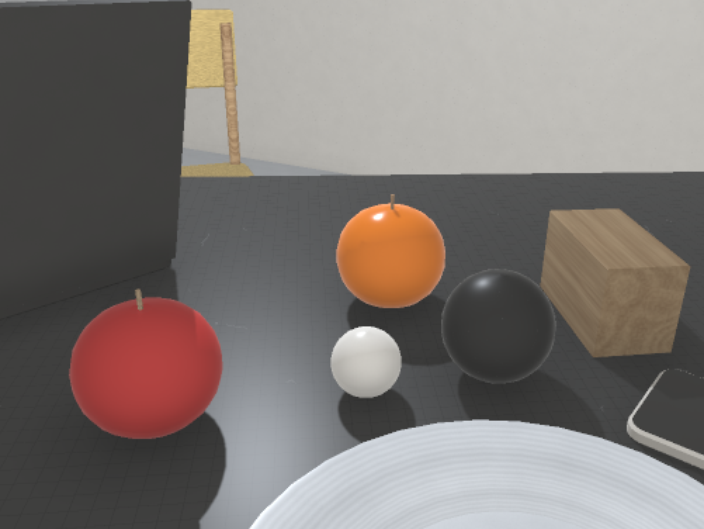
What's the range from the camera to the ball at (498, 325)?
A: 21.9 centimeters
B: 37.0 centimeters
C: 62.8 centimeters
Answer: B
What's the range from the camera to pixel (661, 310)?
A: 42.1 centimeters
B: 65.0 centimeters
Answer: A
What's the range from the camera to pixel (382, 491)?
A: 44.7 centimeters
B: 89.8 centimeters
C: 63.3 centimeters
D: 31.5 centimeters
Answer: D
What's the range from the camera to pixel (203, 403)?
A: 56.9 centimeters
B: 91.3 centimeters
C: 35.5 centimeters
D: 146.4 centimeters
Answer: C
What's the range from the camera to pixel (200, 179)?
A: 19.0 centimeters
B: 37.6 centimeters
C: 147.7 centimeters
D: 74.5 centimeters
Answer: D
